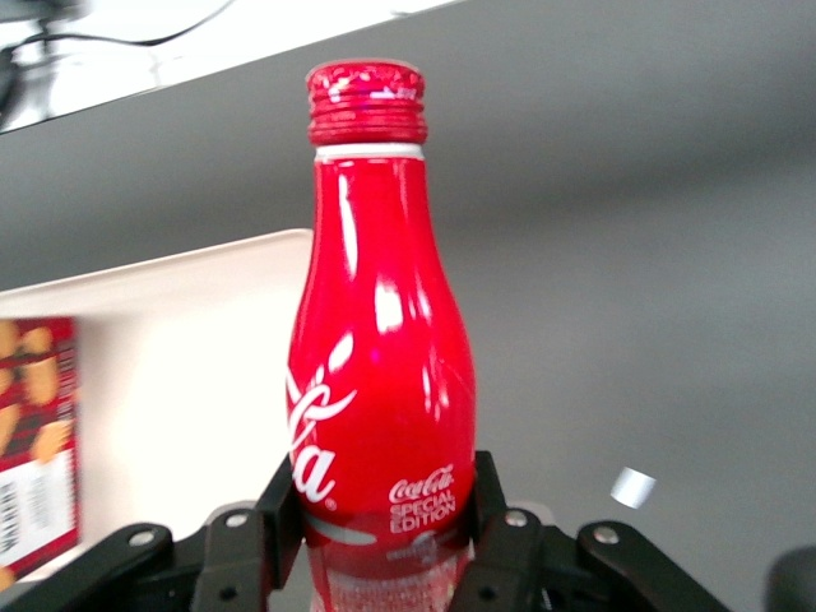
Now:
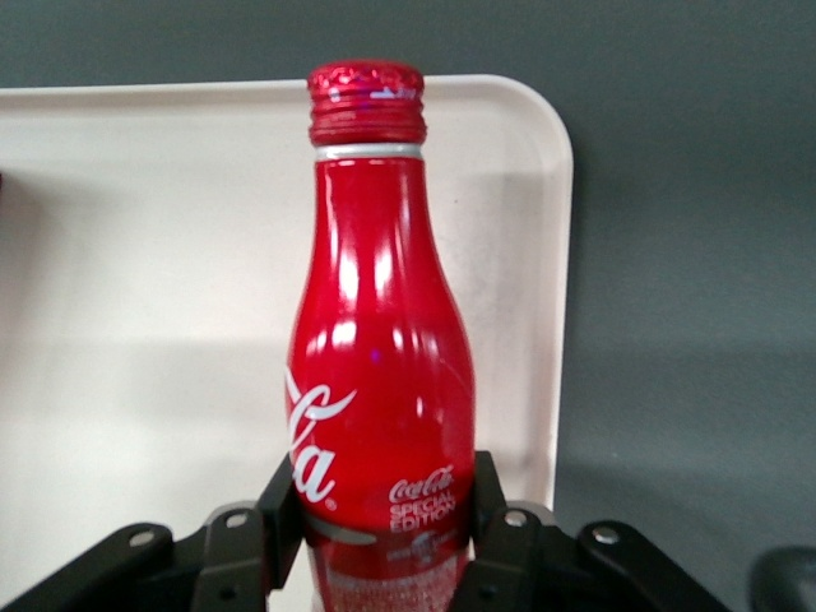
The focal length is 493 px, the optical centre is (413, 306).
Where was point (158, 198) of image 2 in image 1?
[163, 309]
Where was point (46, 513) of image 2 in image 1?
[138, 480]
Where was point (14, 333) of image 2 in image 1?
[101, 393]
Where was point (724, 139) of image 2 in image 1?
hidden
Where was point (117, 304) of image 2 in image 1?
[153, 366]
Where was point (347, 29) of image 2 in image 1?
[238, 212]
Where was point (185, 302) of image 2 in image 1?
[187, 357]
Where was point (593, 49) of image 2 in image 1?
hidden
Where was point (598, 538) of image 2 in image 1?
on the gripper
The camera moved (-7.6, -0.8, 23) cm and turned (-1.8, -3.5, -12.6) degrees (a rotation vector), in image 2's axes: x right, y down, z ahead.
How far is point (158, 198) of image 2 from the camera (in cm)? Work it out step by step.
Match in image 1: (163, 309)
Lens distortion: small
With the camera's turn undone = (163, 309) rotated by (1.8, 3.5, 12.6) degrees = (206, 244)
Parallax in x = 206 - 158 = 48 px
Pixels from centre = 206 - 413 = -207 px
Depth = (focal length * move right - pixels from centre * move ahead) / parallax = (493 * (-7.6) - (-207) * 23) / 48 = (-3746.8 - (-4761)) / 48 = 1014.2 / 48 = 21.1 cm
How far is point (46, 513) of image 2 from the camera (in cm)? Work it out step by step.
Match in image 1: (138, 480)
Lens distortion: small
With the camera's turn undone = (138, 480) rotated by (1.8, 3.5, 12.6) degrees = (150, 399)
Parallax in y = 399 - 513 = -114 px
Pixels from centre = 399 - 306 = 93 px
Depth = (focal length * move down - pixels from centre * move ahead) / parallax = (493 * (-0.8) - 93 * 23) / (-114) = (-394.4 - 2139) / (-114) = -2533.4 / (-114) = 22.2 cm
